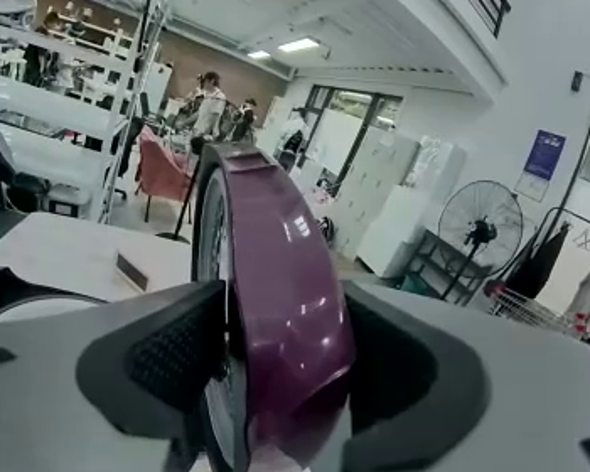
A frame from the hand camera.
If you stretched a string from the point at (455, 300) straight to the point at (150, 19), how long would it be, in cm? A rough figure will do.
364 cm
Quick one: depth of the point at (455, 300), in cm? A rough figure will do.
I'd say 261 cm.
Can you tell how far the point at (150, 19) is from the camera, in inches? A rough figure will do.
Estimated at 40 in.
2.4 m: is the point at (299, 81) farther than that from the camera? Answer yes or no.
Yes
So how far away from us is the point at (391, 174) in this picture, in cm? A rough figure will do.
About 300 cm.
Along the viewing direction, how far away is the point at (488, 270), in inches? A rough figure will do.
93 in from the camera.
